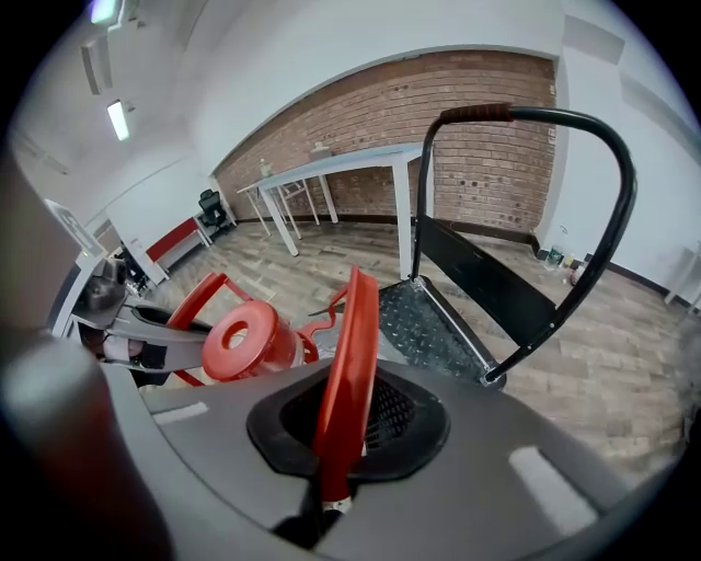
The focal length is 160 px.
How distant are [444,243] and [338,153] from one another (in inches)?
58.10

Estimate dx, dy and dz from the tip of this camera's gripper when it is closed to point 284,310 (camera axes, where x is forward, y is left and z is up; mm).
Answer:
(918, 451, -170)

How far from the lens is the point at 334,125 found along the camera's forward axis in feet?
3.84

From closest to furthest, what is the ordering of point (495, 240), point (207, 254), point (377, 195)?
point (495, 240), point (377, 195), point (207, 254)

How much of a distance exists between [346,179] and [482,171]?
3.916 ft

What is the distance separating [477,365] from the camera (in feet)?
1.37

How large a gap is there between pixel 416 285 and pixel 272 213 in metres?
1.24

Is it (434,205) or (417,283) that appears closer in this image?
(417,283)

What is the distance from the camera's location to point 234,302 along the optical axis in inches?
48.06

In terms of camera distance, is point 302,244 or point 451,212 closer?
point 451,212

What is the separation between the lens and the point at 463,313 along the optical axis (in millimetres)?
734

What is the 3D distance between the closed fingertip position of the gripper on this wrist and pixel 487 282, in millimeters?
377

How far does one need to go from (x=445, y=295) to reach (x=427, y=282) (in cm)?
23.2

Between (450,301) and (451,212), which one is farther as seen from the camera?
(451,212)

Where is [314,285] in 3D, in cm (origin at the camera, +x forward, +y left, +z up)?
(115.0, 27.6, -6.1)

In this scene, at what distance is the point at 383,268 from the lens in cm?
112.0

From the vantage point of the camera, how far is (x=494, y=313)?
0.31 metres

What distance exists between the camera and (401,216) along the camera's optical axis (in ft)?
2.38

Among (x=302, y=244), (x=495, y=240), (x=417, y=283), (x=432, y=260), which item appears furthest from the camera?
(x=302, y=244)

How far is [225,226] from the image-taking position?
322.4cm

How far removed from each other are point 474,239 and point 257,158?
2815 millimetres

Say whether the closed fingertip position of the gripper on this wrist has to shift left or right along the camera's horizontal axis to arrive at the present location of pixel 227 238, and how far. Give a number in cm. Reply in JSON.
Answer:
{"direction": "left", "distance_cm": 250.6}

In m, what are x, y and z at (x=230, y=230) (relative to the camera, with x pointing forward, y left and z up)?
(3.150, 2.794, 1.051)

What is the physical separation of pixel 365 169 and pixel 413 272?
1.18 meters

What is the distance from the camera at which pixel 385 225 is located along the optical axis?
1.59m

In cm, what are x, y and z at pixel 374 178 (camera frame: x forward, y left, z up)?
(135.9, -18.6, 90.1)

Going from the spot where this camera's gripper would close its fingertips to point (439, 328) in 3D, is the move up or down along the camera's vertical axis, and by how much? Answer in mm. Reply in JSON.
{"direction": "down", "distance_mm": 137}
